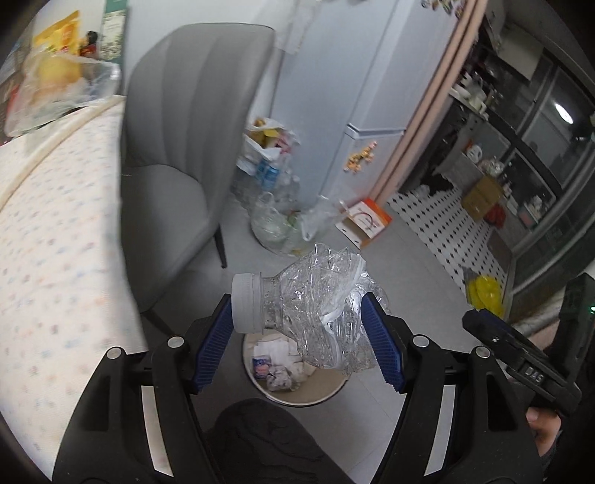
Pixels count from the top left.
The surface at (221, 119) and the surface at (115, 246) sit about 38.4 cm from each other.
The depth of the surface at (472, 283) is 124.0 cm.
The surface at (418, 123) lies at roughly 91.0 cm from the camera.
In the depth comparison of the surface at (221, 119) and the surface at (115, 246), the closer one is the surface at (115, 246).
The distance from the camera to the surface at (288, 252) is 103.9 cm.
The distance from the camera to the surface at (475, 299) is 116.2 cm.
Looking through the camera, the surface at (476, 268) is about 141.1 cm away.
